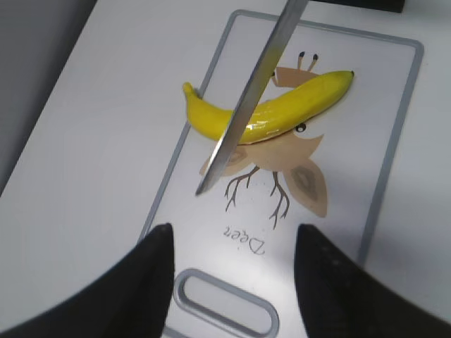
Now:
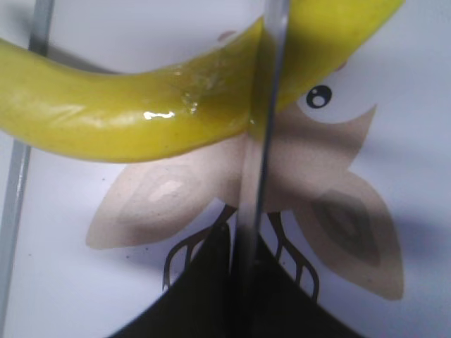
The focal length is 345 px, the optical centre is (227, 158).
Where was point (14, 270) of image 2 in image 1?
[171, 179]
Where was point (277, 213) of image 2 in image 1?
[276, 172]
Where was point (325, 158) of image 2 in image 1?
[299, 152]
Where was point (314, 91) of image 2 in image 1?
[299, 125]
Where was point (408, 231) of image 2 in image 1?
[332, 188]
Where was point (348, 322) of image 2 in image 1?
[299, 223]
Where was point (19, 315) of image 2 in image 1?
[168, 197]
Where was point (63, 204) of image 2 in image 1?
[194, 156]
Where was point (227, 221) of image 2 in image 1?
[255, 172]
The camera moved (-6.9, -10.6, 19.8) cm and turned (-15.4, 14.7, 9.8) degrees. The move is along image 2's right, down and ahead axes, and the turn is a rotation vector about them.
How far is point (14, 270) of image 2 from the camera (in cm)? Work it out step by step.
Match in image 1: (171, 179)
Lens distortion: small
With the camera's turn undone = (171, 179) rotated by (15.4, -14.7, -9.8) degrees = (69, 102)
Shift in y = 102 - 270 = -168 px
Pixels from centre = 102 - 158 = -56 px
Depth = (focal length * move down - pixels from centre * move ahead) / shift = (345 * (-10.6) - (-56) * 19.8) / (-168) = (-3657 - (-1108.8)) / (-168) = -2548.2 / (-168) = 15.2 cm
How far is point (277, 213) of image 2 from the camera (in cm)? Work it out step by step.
Match in image 1: (276, 172)
Lens distortion: small
With the camera's turn undone = (276, 172) rotated by (15.4, -14.7, -9.8) degrees = (181, 77)
Shift in y = 77 - 213 = -136 px
Pixels from centre = 77 - 158 = -81 px
Depth = (focal length * move down - pixels from centre * move ahead) / shift = (345 * (-10.6) - (-81) * 19.8) / (-136) = (-3657 - (-1603.8)) / (-136) = -2053.2 / (-136) = 15.1 cm
